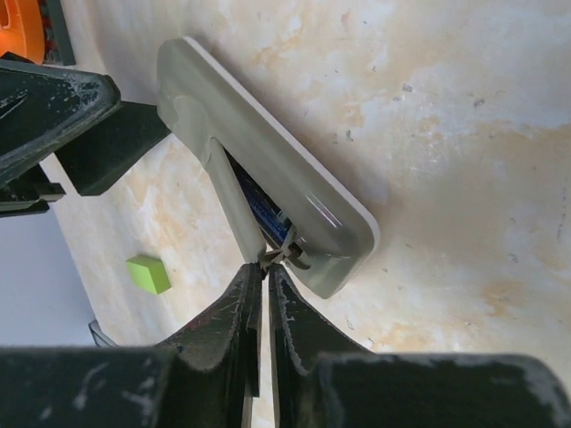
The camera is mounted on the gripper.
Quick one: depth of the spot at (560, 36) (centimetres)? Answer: Roughly 9.4 cm from the viewpoint.
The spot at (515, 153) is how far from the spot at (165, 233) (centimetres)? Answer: Somewhere around 24.5 cm.
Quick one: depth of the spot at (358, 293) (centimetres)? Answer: The spot at (358, 293) sits about 17.2 cm away.
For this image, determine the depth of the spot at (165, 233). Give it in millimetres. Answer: About 297 mm.
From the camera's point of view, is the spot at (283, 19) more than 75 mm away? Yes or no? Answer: yes
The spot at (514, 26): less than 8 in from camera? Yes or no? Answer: yes
